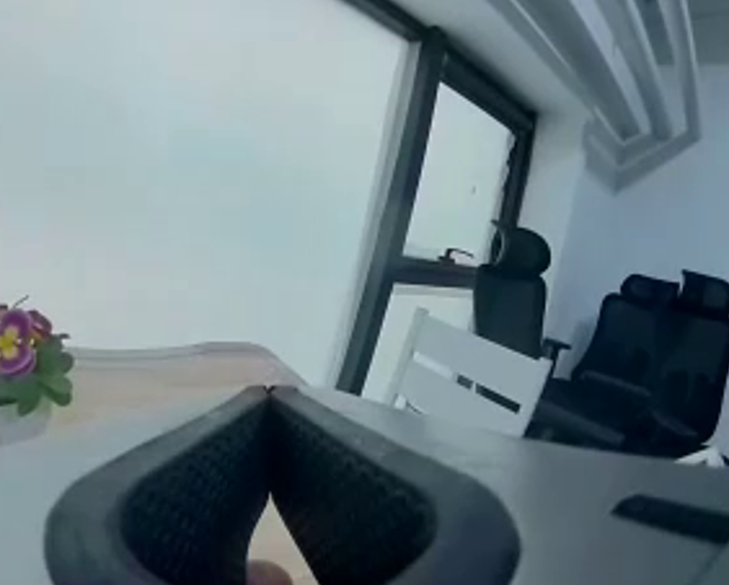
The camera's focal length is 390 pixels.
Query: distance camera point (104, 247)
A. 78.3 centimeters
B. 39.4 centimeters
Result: A
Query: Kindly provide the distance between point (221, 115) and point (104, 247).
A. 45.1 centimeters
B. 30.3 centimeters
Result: A
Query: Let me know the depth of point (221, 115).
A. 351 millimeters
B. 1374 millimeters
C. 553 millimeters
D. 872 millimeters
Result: D
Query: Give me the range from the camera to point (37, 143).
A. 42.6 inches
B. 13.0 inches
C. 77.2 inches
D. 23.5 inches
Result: D
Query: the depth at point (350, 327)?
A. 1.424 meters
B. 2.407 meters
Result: A
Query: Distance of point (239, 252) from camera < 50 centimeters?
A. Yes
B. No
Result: B
